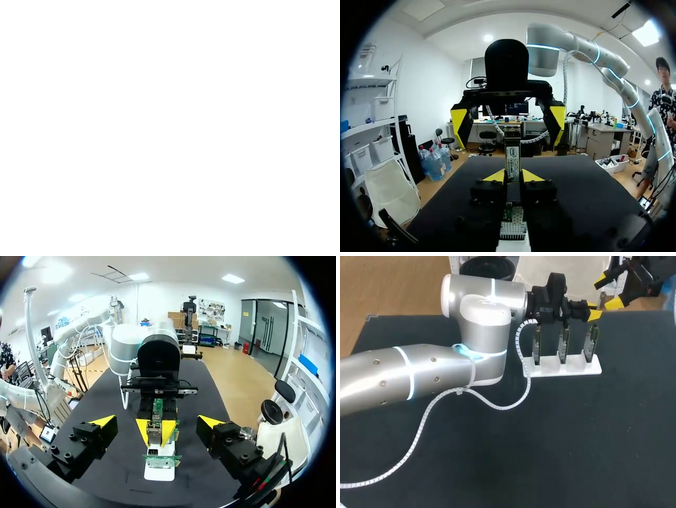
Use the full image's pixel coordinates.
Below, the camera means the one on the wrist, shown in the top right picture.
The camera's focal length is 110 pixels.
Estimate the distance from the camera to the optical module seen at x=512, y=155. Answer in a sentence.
Measured from the camera, the optical module seen at x=512, y=155 is 10 centimetres away.
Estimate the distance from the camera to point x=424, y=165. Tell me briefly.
Measured from the camera, point x=424, y=165 is 125 centimetres away.
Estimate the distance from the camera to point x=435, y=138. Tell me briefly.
Measured from the camera, point x=435, y=138 is 202 centimetres away.
